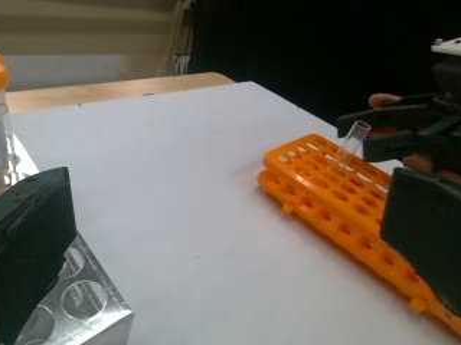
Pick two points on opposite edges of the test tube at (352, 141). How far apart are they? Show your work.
Physical size ~ 6.2 cm
Edge pixels: (334, 172), (364, 123)
Size in pixels = sqrt((364 - 334)**2 + (172 - 123)**2) = 57 px
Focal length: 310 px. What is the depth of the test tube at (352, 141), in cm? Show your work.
Distance from the camera = focal length * physical size / size in pixels = 310 * 6.2 / 57 = 33.7 cm
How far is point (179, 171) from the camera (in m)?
0.363
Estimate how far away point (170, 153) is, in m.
0.391
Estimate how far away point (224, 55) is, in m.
1.522
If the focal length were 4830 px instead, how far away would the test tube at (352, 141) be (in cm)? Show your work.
Distance from the camera = focal length * physical size / size in pixels = 4830 * 6.2 / 57 = 525.4 cm
